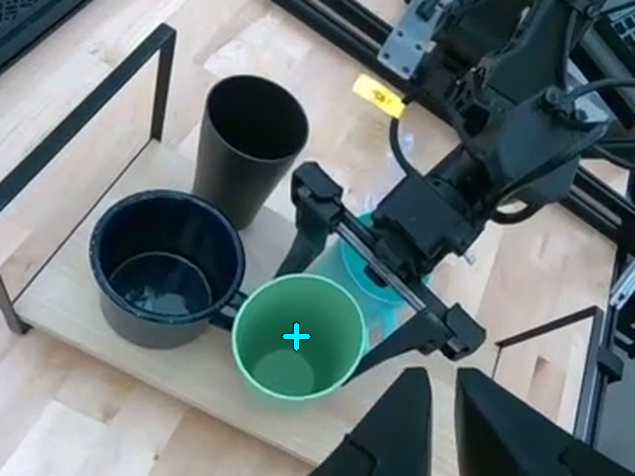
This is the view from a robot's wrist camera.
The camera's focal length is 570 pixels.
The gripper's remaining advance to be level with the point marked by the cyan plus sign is 322 mm.
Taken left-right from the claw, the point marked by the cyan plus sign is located 89 mm to the left.
